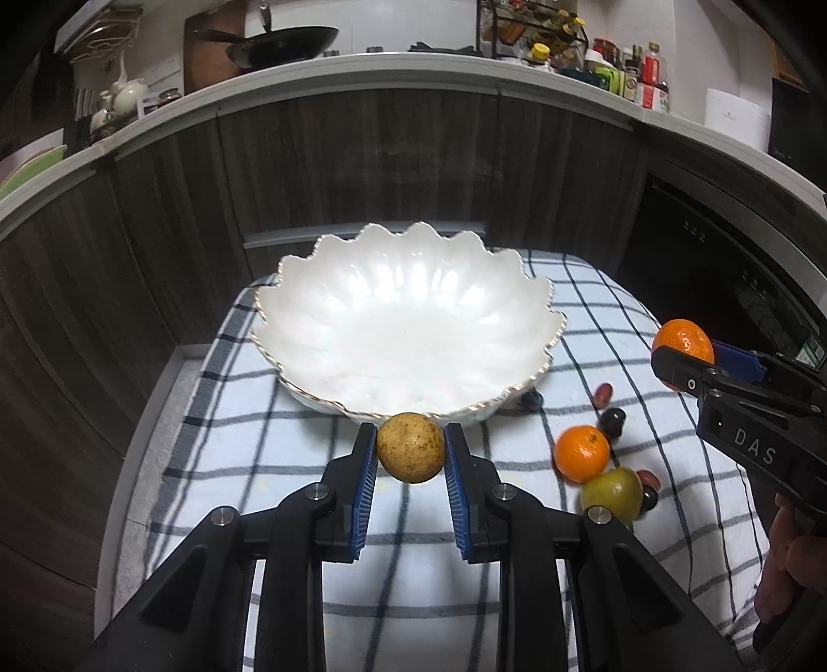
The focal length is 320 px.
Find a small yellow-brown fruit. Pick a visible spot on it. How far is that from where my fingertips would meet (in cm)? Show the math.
Where the fingertips would meet: pixel (409, 435), depth ≈ 13.1 cm
Small yellow-brown fruit: pixel (409, 442), depth ≈ 10.8 cm
Ahead = object depth − fingertip depth = 10.8 − 13.1 = -2.3 cm
Right of the fingertips ≈ 0.0 cm
Down from the fingertips ≈ -0.3 cm
Distance = √(ahead² + right² + down²) = √((-2.3)² + 0.0² + (-0.3)²) = 2.3 cm
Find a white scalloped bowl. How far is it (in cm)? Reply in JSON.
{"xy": [380, 325], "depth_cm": 33.4}
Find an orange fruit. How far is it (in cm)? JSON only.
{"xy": [581, 448], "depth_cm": 20.1}
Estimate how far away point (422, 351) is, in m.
0.307
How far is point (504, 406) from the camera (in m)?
0.269
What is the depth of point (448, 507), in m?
0.205
